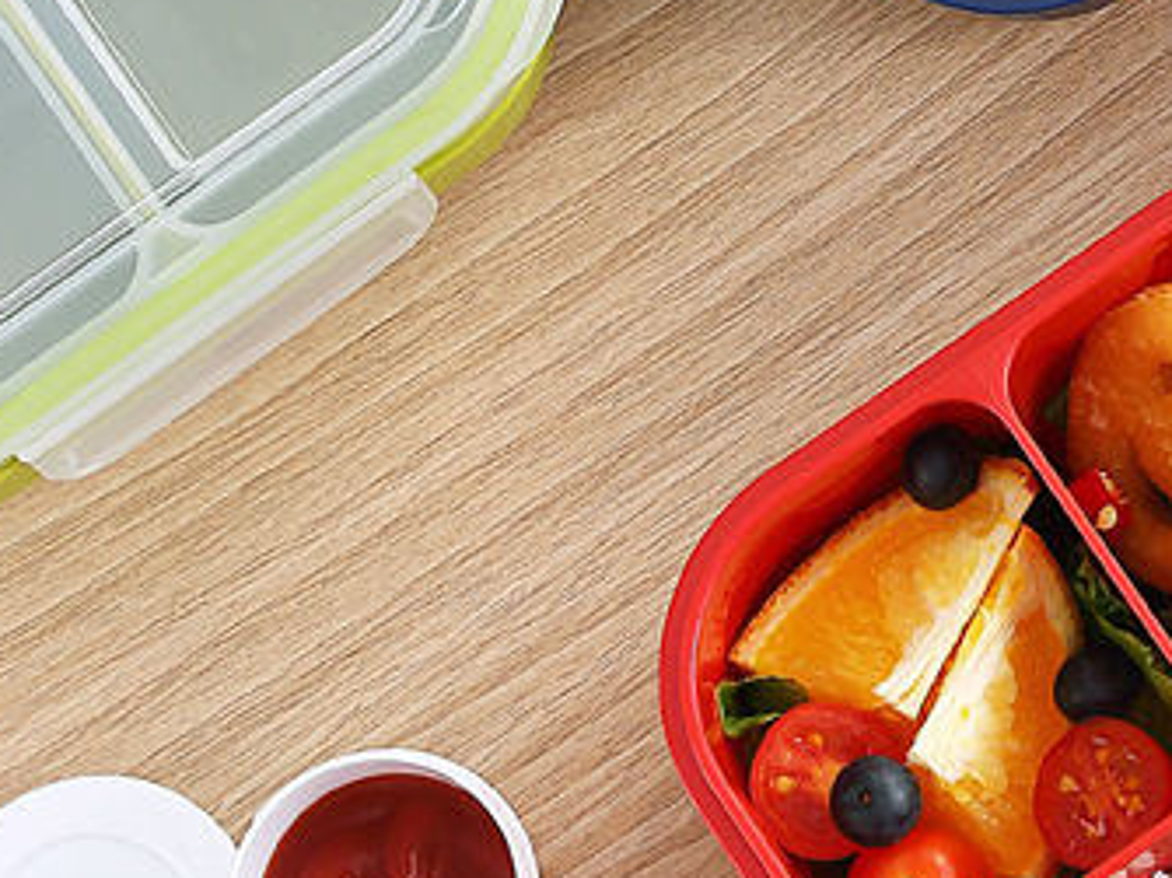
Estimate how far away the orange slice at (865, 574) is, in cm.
114.4
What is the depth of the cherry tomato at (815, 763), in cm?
113.1
